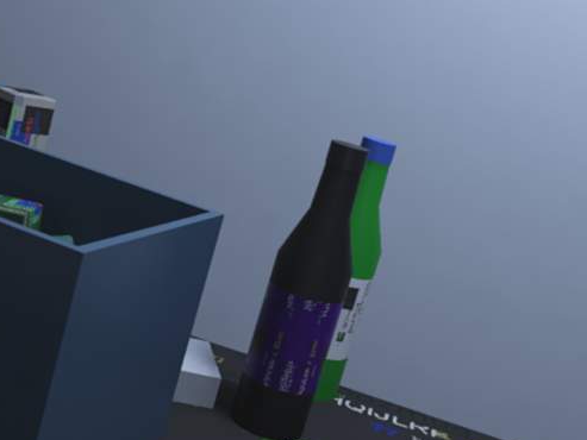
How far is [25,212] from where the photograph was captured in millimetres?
665

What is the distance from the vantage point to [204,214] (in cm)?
66.5

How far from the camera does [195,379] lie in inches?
30.91

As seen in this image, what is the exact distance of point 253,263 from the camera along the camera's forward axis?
1267 mm

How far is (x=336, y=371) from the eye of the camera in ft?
2.898

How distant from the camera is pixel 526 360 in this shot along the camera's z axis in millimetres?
1233

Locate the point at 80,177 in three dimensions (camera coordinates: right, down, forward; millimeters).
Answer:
(-150, -30, 706)

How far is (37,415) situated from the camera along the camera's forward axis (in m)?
0.512

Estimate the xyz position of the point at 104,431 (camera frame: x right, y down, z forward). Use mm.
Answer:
(-114, 127, 602)

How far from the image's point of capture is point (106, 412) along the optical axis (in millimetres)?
595

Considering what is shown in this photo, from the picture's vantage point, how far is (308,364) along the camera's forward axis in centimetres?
76.4

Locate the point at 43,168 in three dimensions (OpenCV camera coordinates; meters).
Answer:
(-0.178, -0.037, 0.713)
